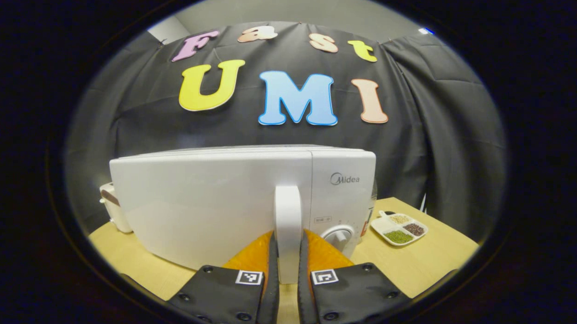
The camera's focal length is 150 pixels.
nearer the camera, the surface at column 278, row 163 or the surface at column 405, row 219: surface at column 278, row 163
viewer distance to the surface at column 324, row 162 (cm): 14
Distance (the surface at column 278, row 163, the surface at column 255, row 266) (cm): 10
lens-to-surface at column 358, row 225 distance (cm): 16
